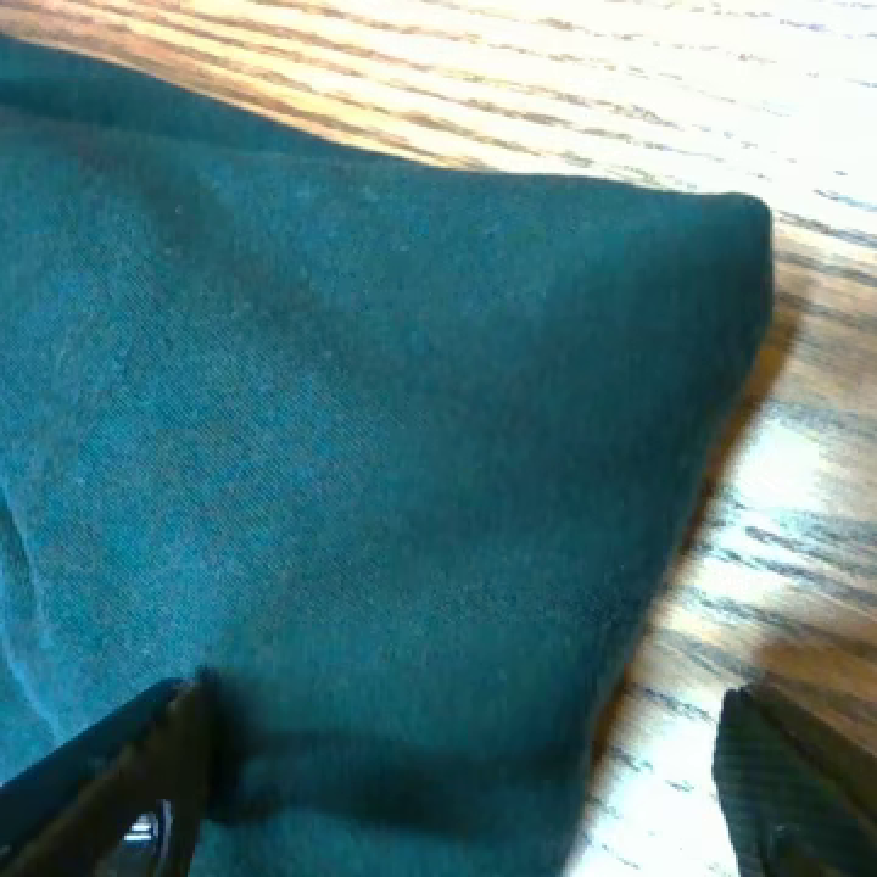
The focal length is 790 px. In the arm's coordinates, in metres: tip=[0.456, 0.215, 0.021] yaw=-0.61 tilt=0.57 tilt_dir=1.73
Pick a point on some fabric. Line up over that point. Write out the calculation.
Fabric: at (183, 390)
Going straight down, the gripper lands at: (476, 710)
Offset right in the image ≈ -0.043 m
Offset up in the image ≈ 0.041 m
Image right, in the arm's axes = (cos(yaw), sin(yaw)) = (cos(-0.61), sin(-0.61)) = (0.820, -0.573)
Image up, in the arm's axes = (-sin(yaw), cos(yaw)) = (0.573, 0.820)
Move = offset right × image right + offset up × image up = -0.043 × (0.820, -0.573) + 0.041 × (0.573, 0.820) = (-0.012, 0.058) m
Goal = tip + move = (0.456, 0.215) + (-0.012, 0.058) = (0.444, 0.273) m
Length of the move = √((-0.012)² + 0.058²) = 0.059 m
Already lined up (within 0.02 m)? 0.059 ≥ 0.02, so no
